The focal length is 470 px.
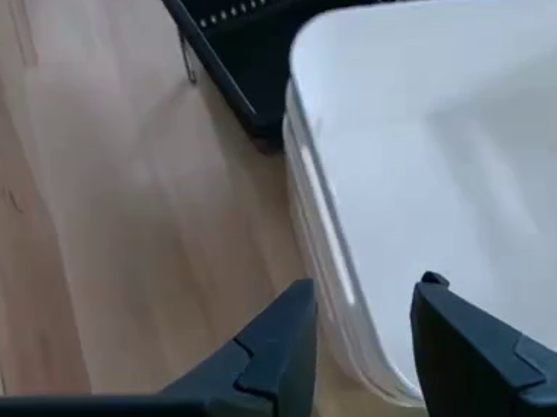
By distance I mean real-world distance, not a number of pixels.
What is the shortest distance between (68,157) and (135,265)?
3.57 inches

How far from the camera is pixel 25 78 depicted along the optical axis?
35.1cm

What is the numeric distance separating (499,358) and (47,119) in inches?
13.58

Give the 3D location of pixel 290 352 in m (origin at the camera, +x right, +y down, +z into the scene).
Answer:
(0.002, 0.021, 0.070)

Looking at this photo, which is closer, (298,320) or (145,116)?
(298,320)

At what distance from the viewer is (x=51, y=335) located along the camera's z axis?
0.287 m

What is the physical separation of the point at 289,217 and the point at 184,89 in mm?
126

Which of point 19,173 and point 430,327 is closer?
point 430,327

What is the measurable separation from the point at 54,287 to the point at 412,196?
23.0cm

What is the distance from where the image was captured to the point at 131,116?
0.345 metres

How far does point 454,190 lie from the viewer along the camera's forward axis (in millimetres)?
301

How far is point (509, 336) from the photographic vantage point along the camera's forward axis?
0.072 m

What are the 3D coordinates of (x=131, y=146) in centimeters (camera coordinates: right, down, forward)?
(-10.1, -4.2, 33.7)

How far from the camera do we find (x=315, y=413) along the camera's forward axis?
0.278 metres

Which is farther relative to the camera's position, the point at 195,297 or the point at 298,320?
the point at 195,297

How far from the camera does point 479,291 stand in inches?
11.06

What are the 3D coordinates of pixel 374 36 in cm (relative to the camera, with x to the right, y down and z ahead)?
(5.0, -8.9, 24.2)

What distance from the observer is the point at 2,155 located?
0.328 meters

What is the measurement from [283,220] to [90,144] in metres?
0.142

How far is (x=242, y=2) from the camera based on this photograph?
336 millimetres

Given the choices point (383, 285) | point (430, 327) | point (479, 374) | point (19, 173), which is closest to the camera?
point (479, 374)

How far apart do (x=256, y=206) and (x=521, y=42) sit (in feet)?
0.646

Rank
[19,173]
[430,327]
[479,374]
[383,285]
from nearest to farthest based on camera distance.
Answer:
[479,374], [430,327], [383,285], [19,173]
